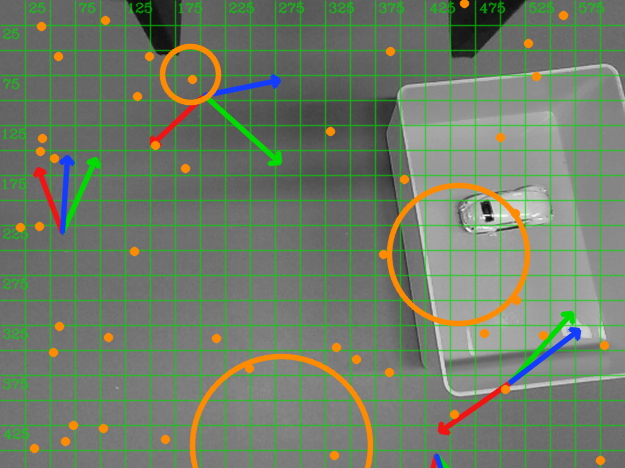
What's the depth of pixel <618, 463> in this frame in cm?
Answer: roughly 54.5 cm
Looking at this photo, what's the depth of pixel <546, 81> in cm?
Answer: roughly 52.0 cm
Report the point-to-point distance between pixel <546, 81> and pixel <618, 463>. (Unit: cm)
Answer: roughly 43.9 cm
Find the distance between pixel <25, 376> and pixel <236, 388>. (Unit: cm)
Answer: roughly 25.1 cm
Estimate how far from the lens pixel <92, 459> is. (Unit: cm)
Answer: roughly 51.3 cm
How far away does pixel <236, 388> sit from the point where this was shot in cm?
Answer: roughly 53.3 cm
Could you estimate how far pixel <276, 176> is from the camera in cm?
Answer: roughly 57.2 cm
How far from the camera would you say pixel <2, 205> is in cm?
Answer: roughly 54.8 cm
